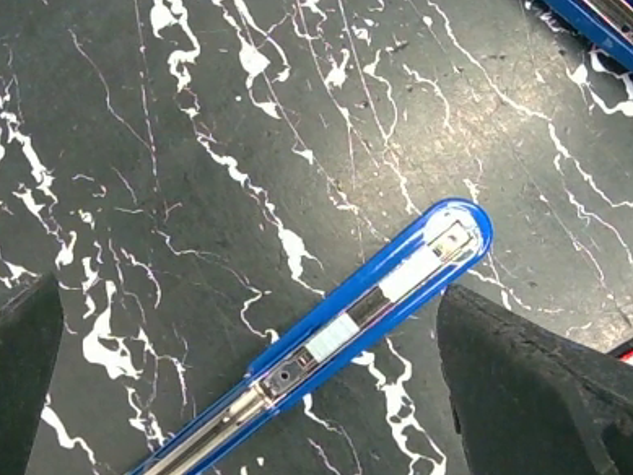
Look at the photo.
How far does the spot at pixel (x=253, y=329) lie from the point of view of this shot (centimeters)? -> 35.8 centimeters.
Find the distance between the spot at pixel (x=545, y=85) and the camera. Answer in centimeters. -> 34.1 centimeters.
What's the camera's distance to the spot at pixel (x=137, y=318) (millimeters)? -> 365 millimeters.
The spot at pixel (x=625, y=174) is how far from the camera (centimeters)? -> 33.8 centimeters.
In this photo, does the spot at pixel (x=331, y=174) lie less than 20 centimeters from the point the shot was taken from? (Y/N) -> N.
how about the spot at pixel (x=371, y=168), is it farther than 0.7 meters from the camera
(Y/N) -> N.
